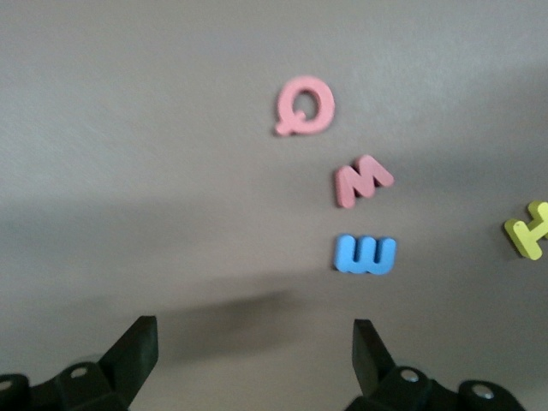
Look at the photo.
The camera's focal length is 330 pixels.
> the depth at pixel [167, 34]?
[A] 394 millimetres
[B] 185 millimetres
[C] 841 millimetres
B
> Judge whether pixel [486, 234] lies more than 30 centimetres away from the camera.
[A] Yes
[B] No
B
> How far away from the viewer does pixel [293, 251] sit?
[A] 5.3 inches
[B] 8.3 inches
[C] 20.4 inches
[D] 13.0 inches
B
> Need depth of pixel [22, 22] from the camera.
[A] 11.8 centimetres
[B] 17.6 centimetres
B
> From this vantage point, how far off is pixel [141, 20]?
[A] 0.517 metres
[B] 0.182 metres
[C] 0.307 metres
B
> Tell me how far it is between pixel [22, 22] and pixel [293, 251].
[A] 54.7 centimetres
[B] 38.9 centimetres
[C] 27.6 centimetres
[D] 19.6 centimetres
D
